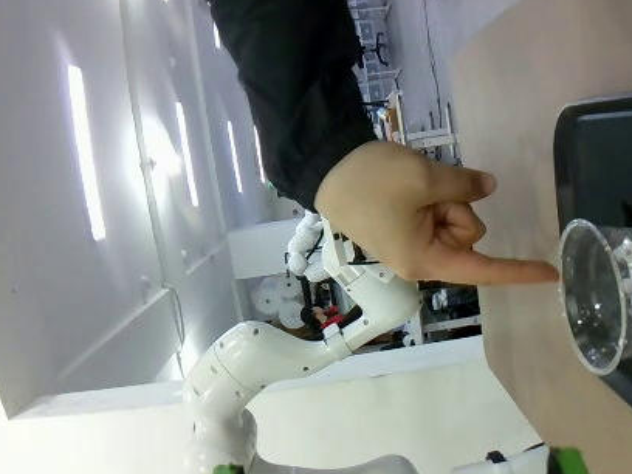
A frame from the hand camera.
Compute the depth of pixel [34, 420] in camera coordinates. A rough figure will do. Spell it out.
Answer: seven feet
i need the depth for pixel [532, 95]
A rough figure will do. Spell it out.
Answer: two feet
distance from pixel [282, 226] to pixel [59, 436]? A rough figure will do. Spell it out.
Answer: fourteen feet
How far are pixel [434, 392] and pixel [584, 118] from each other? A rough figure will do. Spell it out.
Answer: five feet
